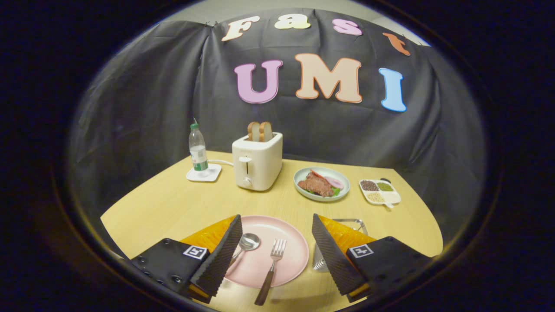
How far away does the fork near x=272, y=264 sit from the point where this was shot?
Depth: 20.9 centimetres.
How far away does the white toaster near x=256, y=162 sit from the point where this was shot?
Depth: 40.3 centimetres.
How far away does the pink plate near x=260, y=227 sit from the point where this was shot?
Depth: 30.2 centimetres.
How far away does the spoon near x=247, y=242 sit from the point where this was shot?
Depth: 25.0 centimetres.
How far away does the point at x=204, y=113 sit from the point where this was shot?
Depth: 81.9 centimetres.
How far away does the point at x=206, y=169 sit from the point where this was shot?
Depth: 51.5 centimetres.
